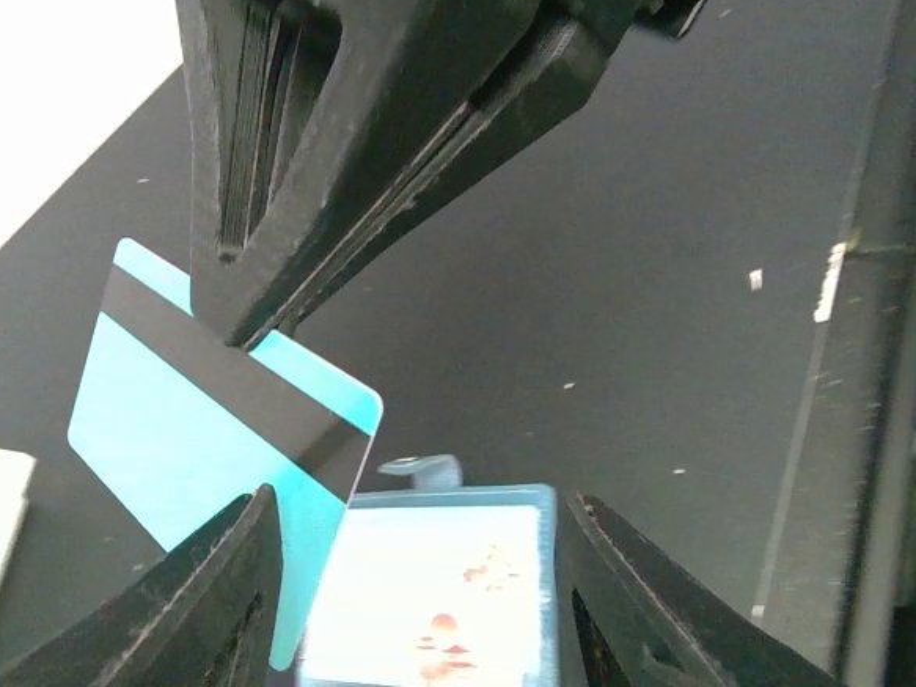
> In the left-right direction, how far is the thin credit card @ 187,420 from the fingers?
For the thin credit card @ 187,420: 1.8in left.
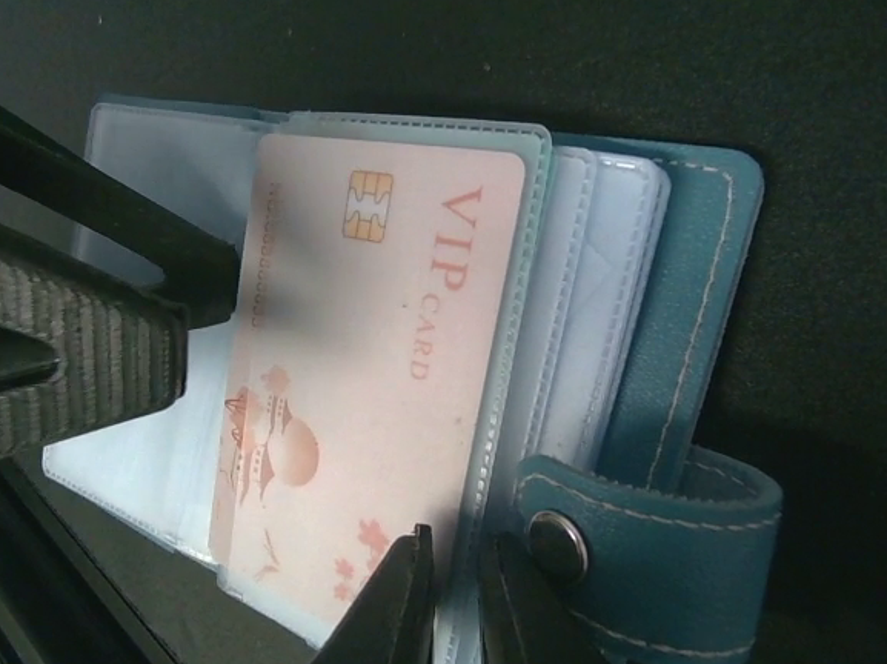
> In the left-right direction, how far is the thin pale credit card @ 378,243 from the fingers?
For the thin pale credit card @ 378,243: 0.5in left.
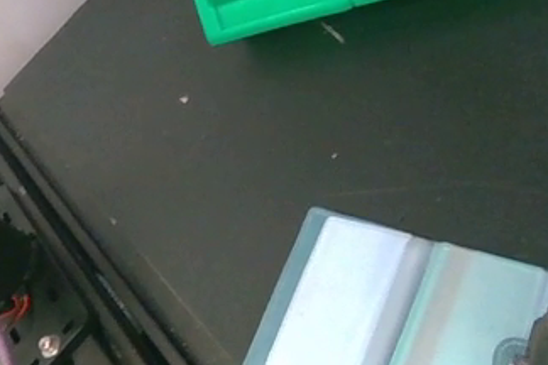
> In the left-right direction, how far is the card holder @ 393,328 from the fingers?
For the card holder @ 393,328: 3.6in right.
